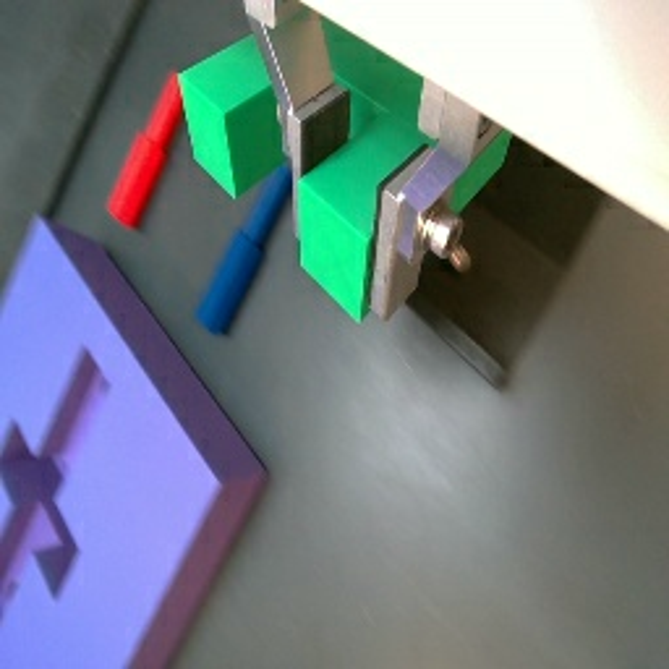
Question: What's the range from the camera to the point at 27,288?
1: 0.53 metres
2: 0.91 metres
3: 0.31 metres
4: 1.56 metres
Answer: 3

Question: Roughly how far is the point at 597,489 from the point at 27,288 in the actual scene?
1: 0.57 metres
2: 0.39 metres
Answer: 2

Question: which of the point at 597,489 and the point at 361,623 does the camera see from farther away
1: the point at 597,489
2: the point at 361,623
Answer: 2

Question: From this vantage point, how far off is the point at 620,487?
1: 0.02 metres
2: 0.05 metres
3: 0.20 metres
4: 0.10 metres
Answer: 3

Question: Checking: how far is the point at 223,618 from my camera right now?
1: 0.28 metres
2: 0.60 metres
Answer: 1

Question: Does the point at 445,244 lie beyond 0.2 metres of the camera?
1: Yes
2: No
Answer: 2

